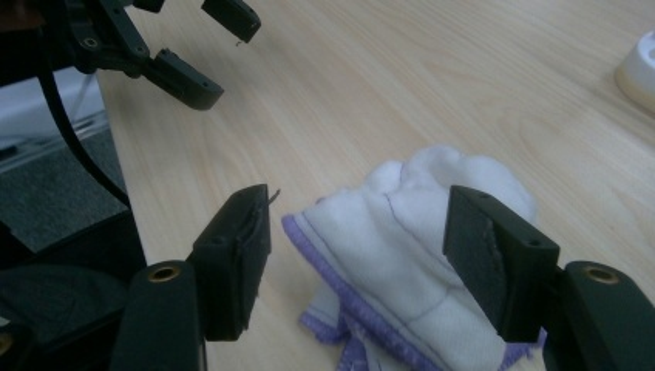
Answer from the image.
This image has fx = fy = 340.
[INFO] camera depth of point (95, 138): 106.2 cm.
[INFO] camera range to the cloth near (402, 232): 14.0 cm.
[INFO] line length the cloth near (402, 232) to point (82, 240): 38.0 cm.
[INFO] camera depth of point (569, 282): 6.4 cm.
